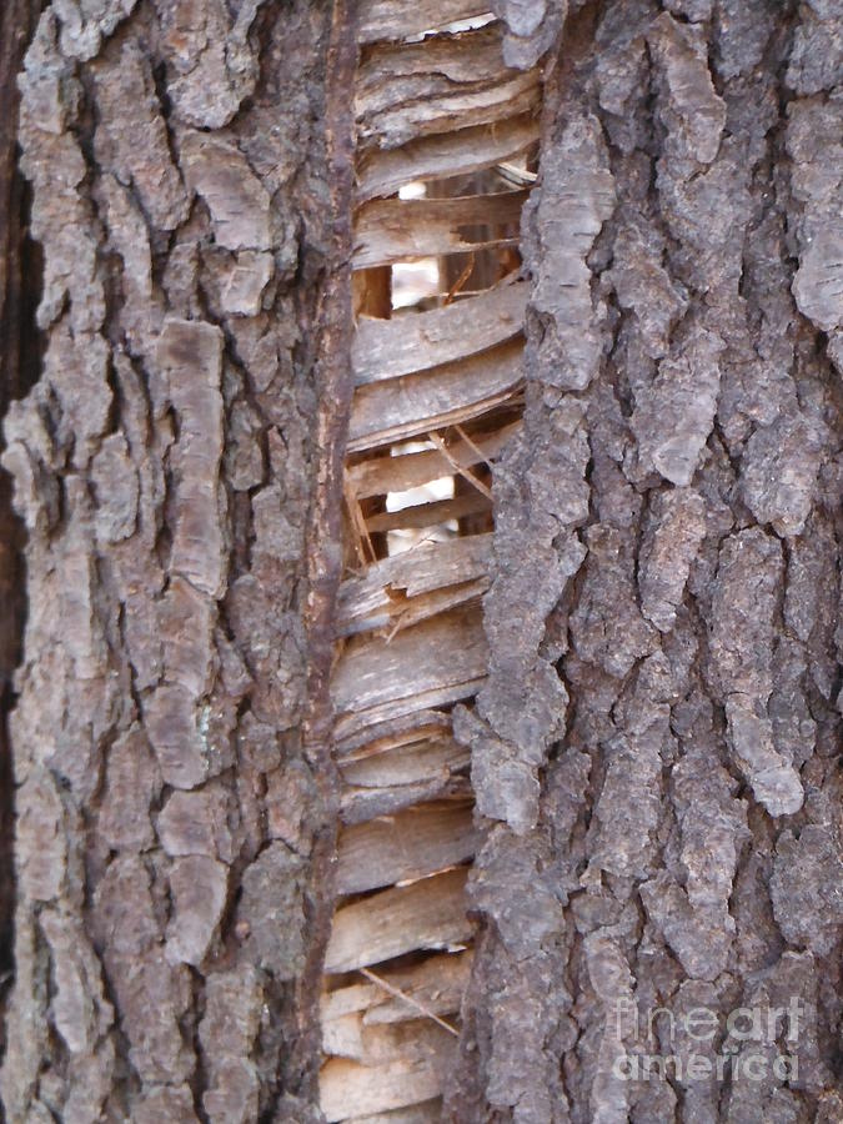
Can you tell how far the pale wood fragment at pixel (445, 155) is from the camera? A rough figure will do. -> 59 centimetres
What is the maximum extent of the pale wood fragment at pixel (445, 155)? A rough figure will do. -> 6 centimetres
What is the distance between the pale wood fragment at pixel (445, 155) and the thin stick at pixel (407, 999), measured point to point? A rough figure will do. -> 29 centimetres
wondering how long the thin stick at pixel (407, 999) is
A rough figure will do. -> 4 centimetres
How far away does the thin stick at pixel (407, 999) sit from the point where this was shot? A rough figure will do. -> 61 centimetres
